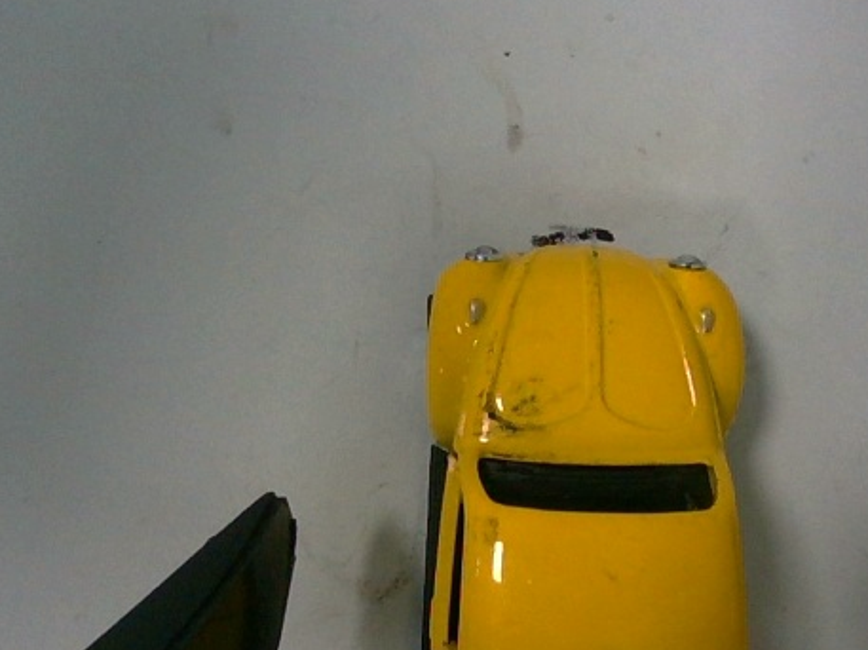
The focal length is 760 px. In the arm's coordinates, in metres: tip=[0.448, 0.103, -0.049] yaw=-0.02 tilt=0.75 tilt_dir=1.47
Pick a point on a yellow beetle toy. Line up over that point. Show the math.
Yellow beetle toy: at (587, 436)
Going straight down, the gripper lands at: (561, 500)
Gap right in the picture ≈ 0.003 m
Gap up in the picture ≈ 0.009 m
Picture right, in the arm's axes = (cos(yaw), sin(yaw)) = (cos(-0.02), sin(-0.02)) = (1.000, -0.020)
Picture up, in the arm's axes = (-sin(yaw), cos(yaw)) = (0.020, 1.000)
Move = gap right × picture right + gap up × picture up = 0.003 × (1.000, -0.020) + 0.009 × (0.020, 1.000) = (0.003, 0.009) m
Target = tip + move = (0.448, 0.103) + (0.003, 0.009) = (0.451, 0.112) m
Length of the move = √(0.003² + 0.009²) = 0.009 m
Lined up to begin with (within 0.02 m)? 0.009 < 0.02, so yes
